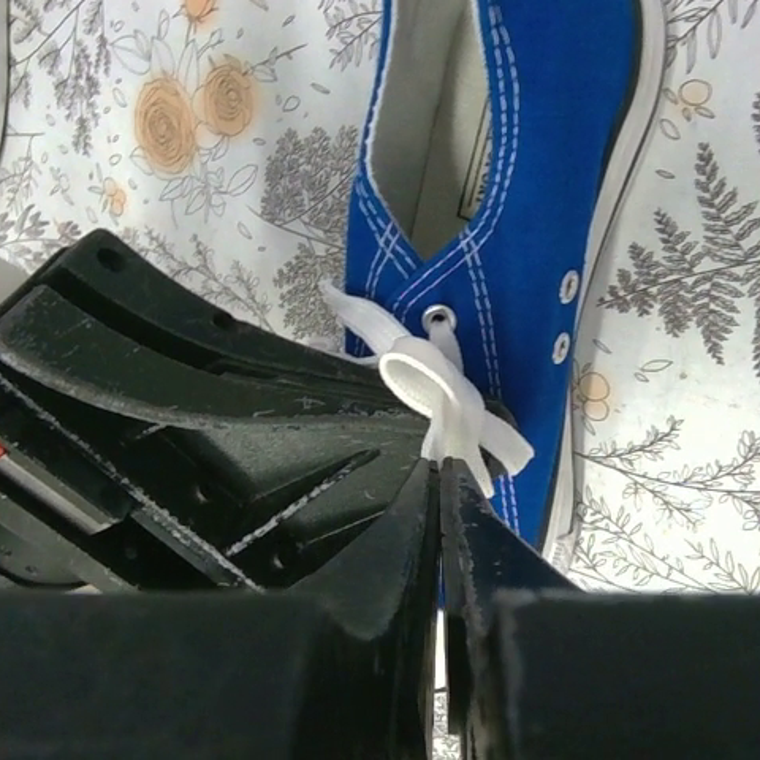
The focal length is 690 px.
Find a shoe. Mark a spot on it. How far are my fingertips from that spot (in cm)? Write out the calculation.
Where the fingertips would meet: at (441, 472), depth: about 14.9 cm
Shoe: at (520, 83), depth: about 14.4 cm
Forward = object depth - fingertip depth = 14.4 - 14.9 = -0.5 cm
Right of the fingertips: about 1.7 cm
Down from the fingertips: about -8.3 cm
Straight-line distance = sqrt(forward^2 + right^2 + down^2) = sqrt((-0.5)^2 + 1.7^2 + (-8.3)^2) = 8.5 cm
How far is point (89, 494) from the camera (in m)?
0.156
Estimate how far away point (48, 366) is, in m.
0.145
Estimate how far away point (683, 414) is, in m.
0.212
